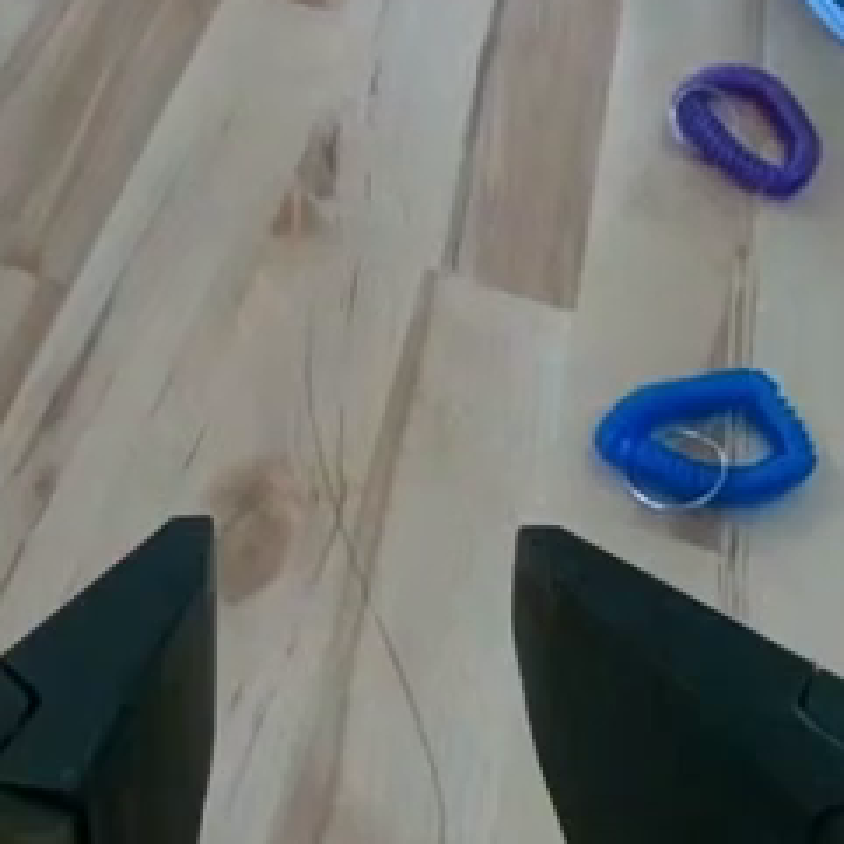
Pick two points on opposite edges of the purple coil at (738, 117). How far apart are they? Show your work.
Actual size ≈ 5.0 cm
Edges: (687, 82), (814, 170)
Size in pixels = sqrt((814 - 687)^2 + (170 - 82)^2) = 155 px
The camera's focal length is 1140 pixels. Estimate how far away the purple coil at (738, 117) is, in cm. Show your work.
Distance from the camera = focal length * actual size / size in pixels = 1140 * 5.0 / 155 = 36.8 cm
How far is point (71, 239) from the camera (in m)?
0.31
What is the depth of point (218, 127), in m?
0.34
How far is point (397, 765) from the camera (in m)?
0.24
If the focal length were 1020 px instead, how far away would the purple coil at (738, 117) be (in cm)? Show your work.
Distance from the camera = focal length * actual size / size in pixels = 1020 * 5.0 / 155 = 32.9 cm
